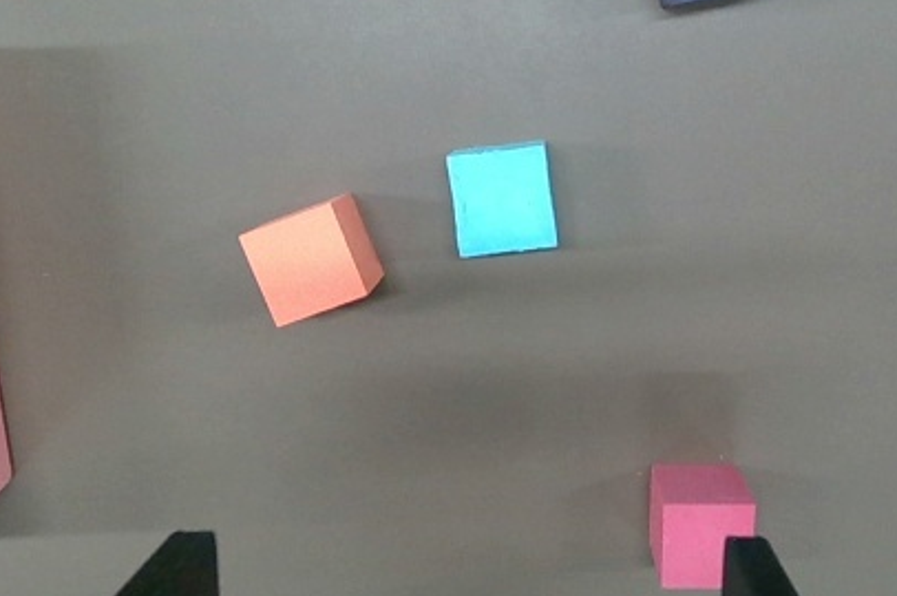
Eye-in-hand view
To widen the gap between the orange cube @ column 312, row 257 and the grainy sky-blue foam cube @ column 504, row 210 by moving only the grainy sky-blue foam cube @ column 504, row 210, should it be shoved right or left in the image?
right
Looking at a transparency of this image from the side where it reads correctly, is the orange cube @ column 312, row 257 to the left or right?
left
